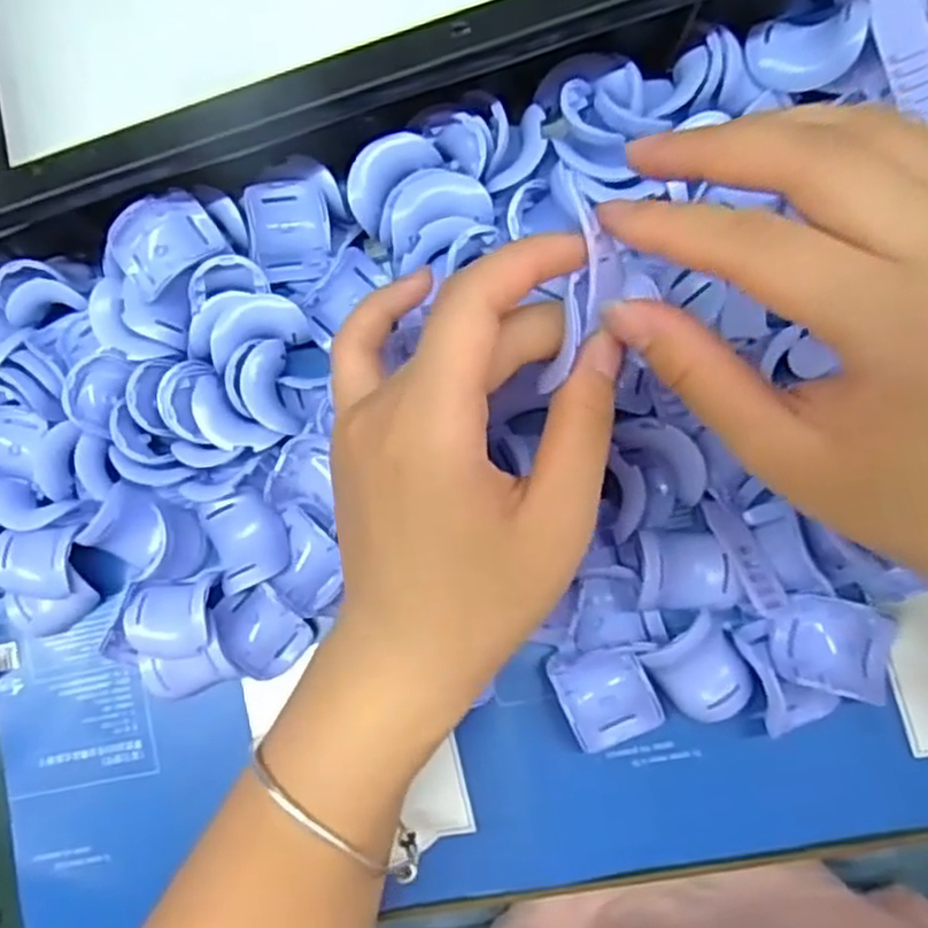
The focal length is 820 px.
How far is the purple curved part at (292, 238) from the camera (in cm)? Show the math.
Edge pixels: (286, 180), (286, 284)
True size ≈ 4.0 cm
Apparent size = 284 - 180 = 104 px
Distance from the camera = focal length × true size / apparent size = 820 × 4.0 / 104 = 31.5 cm
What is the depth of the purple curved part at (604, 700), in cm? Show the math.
Edge pixels: (557, 652), (602, 751)
True size ≈ 3.9 cm
Apparent size = √((602 - 557)² + (751 - 652)²) = 109 px
Distance from the camera = focal length × true size / apparent size = 820 × 3.9 / 109 = 29.3 cm
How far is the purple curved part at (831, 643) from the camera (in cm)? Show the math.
Edge pixels: (769, 636), (893, 636)
True size ≈ 4.2 cm
Apparent size = 893 - 769 = 124 px
Distance from the camera = focal length × true size / apparent size = 820 × 4.2 / 124 = 27.8 cm
